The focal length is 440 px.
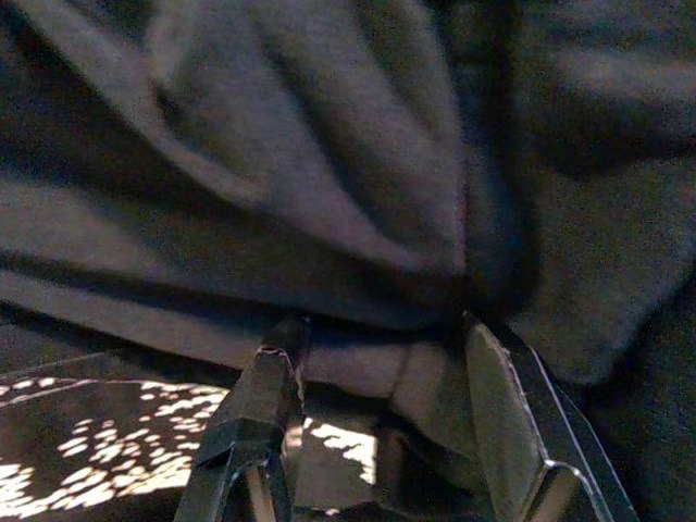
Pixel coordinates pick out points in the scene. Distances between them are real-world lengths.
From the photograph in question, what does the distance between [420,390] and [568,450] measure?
48 mm

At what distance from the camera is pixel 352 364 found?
4.42 inches

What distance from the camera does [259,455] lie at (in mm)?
67

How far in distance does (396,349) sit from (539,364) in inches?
1.55

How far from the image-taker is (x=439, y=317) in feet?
0.359

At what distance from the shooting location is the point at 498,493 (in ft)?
0.245

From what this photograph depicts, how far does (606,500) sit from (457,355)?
0.046 metres

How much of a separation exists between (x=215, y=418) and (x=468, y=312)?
0.061 meters

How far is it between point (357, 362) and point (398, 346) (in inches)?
0.44

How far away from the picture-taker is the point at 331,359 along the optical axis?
0.369 ft

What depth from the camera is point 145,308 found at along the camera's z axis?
12.1 centimetres

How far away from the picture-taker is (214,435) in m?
0.071

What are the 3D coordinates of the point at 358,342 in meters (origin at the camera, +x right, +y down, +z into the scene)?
(0.002, 0.021, 0.113)

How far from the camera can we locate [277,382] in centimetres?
8.0

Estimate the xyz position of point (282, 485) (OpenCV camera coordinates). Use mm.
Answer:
(-11, 36, 71)

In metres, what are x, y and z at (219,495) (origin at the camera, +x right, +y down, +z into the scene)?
(-0.019, 0.034, 0.064)

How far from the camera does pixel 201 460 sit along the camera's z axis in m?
0.068
